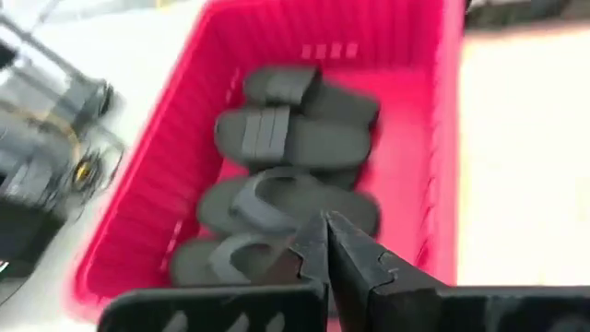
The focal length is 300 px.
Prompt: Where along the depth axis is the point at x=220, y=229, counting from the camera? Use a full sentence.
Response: The depth of the point at x=220, y=229 is 45.5 centimeters.

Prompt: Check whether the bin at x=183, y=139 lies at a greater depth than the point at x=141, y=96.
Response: no

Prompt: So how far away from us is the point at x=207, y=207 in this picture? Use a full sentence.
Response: The z-distance from the camera to the point at x=207, y=207 is 46.8 centimeters.

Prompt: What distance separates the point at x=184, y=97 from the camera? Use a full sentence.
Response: The camera is separated from the point at x=184, y=97 by 51.0 centimeters.

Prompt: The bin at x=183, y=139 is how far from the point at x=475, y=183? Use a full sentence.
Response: The Euclidean distance from the point at x=475, y=183 to the bin at x=183, y=139 measures 48.5 centimeters.

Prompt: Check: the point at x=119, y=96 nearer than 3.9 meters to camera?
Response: yes

